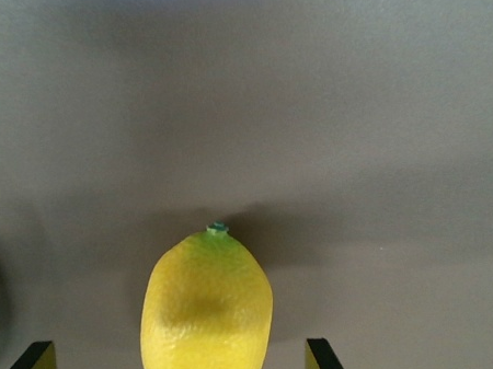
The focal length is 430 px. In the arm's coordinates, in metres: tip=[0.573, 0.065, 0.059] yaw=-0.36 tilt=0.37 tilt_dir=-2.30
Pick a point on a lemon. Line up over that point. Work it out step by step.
Lemon: at (208, 301)
Going straight down, the gripper lands at: (187, 320)
Gap right in the image ≈ 0.008 m
Gap up in the image ≈ 0.006 m
Image right, in the arm's axes = (cos(yaw), sin(yaw)) = (cos(-0.36), sin(-0.36)) = (0.936, -0.352)
Image up, in the arm's axes = (-sin(yaw), cos(yaw)) = (0.352, 0.936)
Move = gap right * image right + gap up * image up = 0.008 * (0.936, -0.352) + 0.006 * (0.352, 0.936) = (0.010, 0.003) m
Target = tip + move = (0.573, 0.065) + (0.010, 0.003) = (0.583, 0.068) m
Length of the move = sqrt(0.010^2 + 0.003^2) = 0.010 m
Lined up before the move (within 0.02 m)? 0.010 < 0.02, so yes
